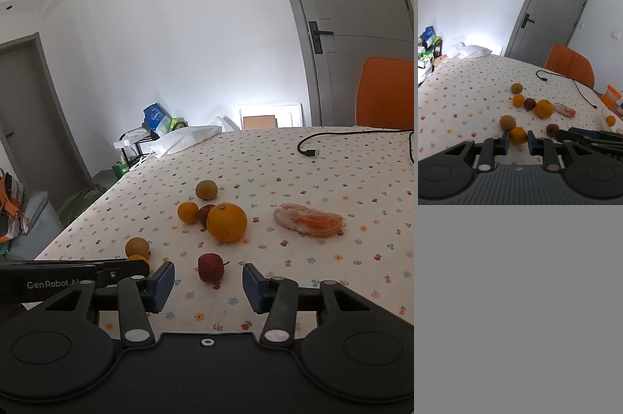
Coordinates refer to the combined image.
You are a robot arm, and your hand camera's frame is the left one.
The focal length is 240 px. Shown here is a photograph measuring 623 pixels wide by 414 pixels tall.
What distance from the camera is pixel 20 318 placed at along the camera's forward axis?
51 millimetres

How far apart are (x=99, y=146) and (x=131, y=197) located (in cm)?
247.1

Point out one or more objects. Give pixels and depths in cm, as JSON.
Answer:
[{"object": "red fruit", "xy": [209, 266], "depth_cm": 18.9}]

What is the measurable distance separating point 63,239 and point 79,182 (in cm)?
260.2

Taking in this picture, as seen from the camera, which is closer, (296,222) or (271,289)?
(271,289)

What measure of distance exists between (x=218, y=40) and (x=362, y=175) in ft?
5.371

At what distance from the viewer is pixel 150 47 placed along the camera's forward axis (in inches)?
63.20

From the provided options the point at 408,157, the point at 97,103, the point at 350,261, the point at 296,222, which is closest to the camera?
the point at 350,261

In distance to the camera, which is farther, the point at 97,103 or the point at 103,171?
the point at 103,171

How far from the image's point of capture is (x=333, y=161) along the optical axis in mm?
319

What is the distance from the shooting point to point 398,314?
0.384 feet

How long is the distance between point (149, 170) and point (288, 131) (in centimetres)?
29.5

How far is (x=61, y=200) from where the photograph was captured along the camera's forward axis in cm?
235.9

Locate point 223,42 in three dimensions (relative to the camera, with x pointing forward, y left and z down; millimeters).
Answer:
(1415, -116, -1181)

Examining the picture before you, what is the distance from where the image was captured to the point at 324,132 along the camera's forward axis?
42.2cm

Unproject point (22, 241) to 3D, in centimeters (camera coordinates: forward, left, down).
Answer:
(119.9, 120.9, 22.0)

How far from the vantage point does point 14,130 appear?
1.753 metres

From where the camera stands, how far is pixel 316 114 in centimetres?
146.7
